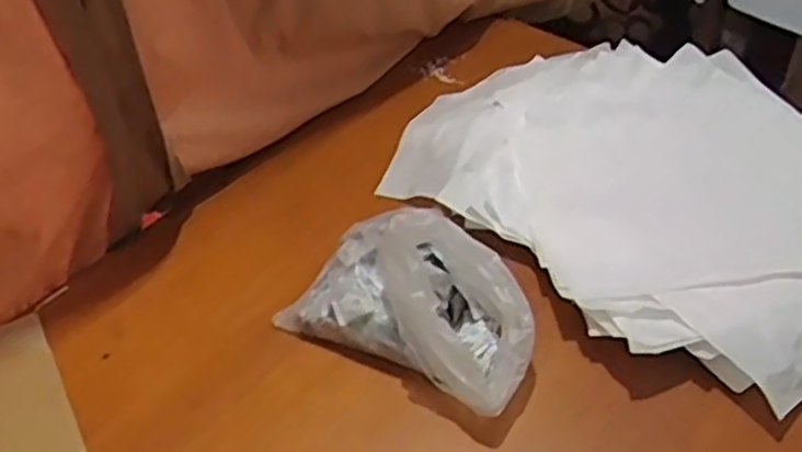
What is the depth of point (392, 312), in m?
0.708
